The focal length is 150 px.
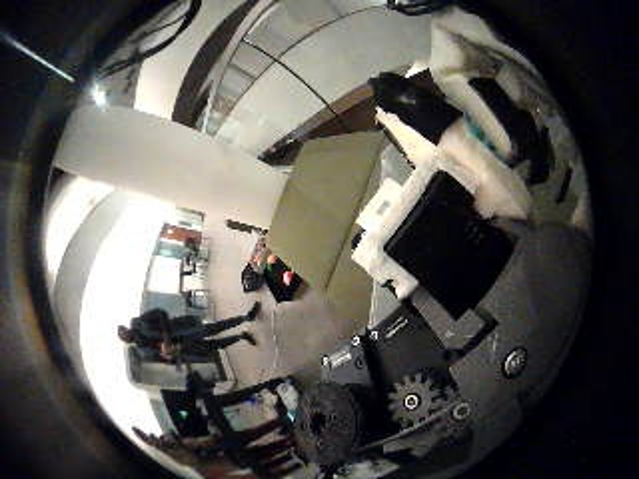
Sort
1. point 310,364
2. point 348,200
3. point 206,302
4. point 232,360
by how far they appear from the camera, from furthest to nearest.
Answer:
point 206,302, point 232,360, point 310,364, point 348,200

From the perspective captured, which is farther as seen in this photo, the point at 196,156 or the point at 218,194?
the point at 218,194

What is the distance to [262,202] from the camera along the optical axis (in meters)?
1.115

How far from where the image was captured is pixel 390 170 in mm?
332

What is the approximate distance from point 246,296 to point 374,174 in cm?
223.9

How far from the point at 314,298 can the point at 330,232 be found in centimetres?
78.0

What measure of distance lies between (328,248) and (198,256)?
592.3cm

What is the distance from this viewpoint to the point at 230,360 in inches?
86.02

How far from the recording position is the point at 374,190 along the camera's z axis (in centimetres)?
54.0

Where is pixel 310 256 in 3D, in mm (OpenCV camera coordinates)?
(-33, 93, 686)

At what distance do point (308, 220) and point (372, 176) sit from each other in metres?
0.359

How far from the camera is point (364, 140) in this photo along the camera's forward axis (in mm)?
607

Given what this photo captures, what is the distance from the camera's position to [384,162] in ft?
1.047

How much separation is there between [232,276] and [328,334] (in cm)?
222.5

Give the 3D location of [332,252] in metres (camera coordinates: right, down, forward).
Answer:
(0.060, 0.067, 0.608)

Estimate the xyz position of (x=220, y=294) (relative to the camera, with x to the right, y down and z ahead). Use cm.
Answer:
(-219.3, 131.9, 291.2)

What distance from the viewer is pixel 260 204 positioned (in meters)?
1.108

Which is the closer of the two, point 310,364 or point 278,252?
point 278,252

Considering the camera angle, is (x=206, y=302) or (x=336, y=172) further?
(x=206, y=302)

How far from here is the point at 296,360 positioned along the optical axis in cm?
117.0

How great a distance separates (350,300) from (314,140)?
926 mm

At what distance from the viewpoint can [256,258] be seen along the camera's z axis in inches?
64.86

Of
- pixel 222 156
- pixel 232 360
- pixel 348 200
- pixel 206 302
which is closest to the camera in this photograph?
pixel 348 200
